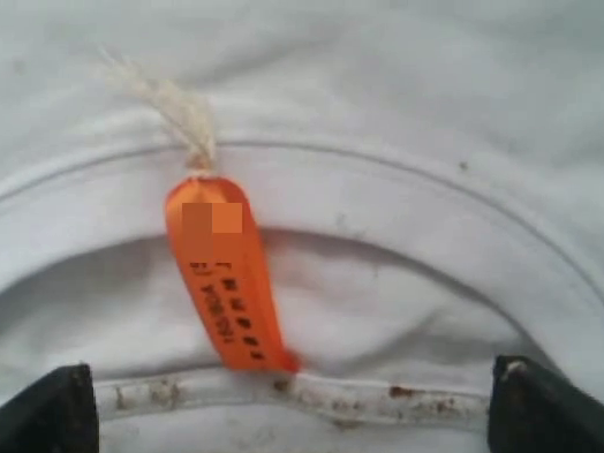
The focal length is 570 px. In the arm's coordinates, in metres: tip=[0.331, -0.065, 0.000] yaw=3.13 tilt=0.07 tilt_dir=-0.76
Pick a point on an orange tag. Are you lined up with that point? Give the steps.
Orange tag: at (224, 271)
Going straight down, the gripper lands at: (294, 377)
Error right in the picture: about -0.013 m
Error up in the picture: about 0.030 m
Picture right, in the arm's axes = (cos(yaw), sin(yaw)) = (cos(3.13), sin(3.13)) = (-1.000, 0.012)
Picture up, in the arm's axes = (-sin(yaw), cos(yaw)) = (-0.012, -1.000)
Move = error right * picture right + error up * picture up = -0.013 * (-1.000, 0.012) + 0.030 * (-0.012, -1.000) = (0.013, -0.030) m
Target = tip + move = (0.331, -0.065) + (0.013, -0.030) = (0.344, -0.095) m
Distance to move = sqrt(0.013^2 + (-0.030)^2) = 0.033 m
Lined up (within 0.02 m)? 0.033 >= 0.02, so no
